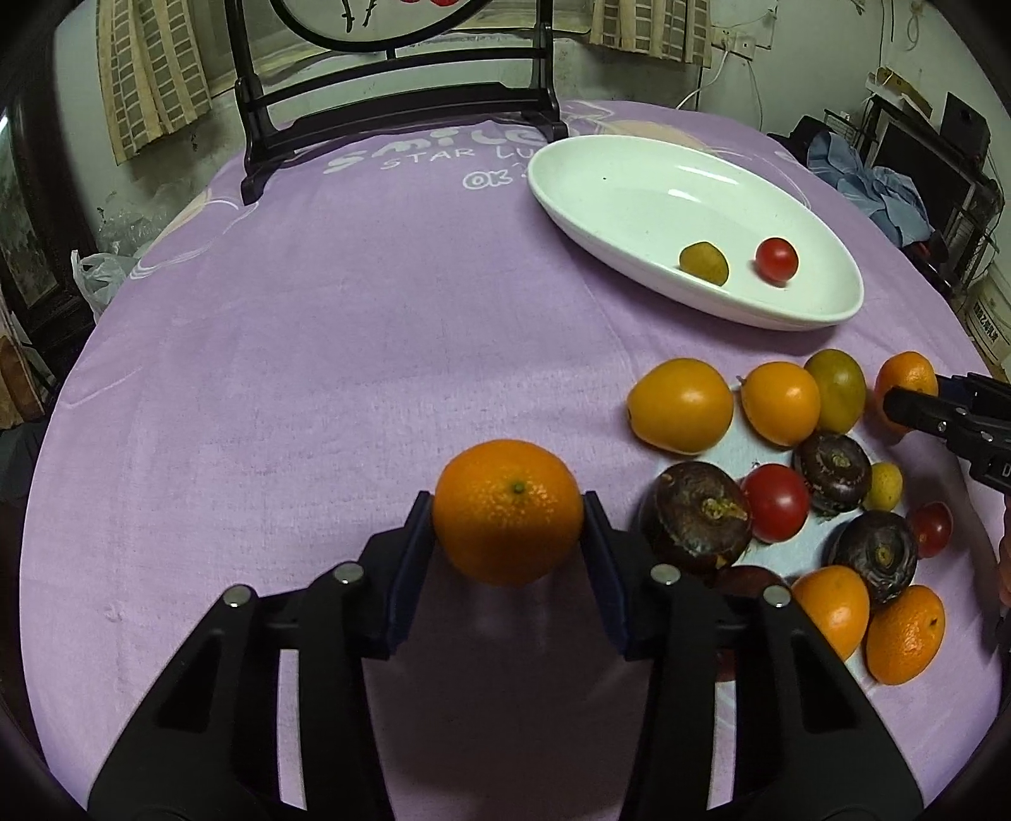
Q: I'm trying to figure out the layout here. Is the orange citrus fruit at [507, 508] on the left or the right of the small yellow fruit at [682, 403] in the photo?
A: left
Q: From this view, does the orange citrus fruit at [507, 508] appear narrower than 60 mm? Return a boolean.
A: true
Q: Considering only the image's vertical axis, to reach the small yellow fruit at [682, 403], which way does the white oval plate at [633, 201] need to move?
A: down
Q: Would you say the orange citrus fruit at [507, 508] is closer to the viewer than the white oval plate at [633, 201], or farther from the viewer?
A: closer
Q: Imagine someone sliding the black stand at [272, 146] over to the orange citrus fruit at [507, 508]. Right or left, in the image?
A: right
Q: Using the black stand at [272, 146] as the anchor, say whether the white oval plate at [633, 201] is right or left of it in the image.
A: right
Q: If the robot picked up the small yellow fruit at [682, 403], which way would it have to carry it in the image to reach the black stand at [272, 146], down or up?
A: up
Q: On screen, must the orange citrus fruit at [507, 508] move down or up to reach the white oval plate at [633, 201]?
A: up
